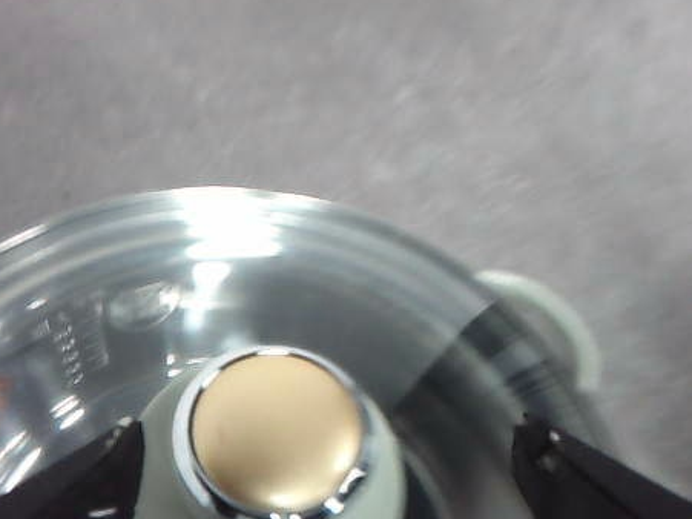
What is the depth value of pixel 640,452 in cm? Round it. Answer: about 40cm
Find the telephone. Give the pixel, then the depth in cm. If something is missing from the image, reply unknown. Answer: unknown
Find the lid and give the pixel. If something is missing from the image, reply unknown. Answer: 59,329
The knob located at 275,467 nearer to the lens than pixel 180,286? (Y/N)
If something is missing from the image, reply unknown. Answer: Y
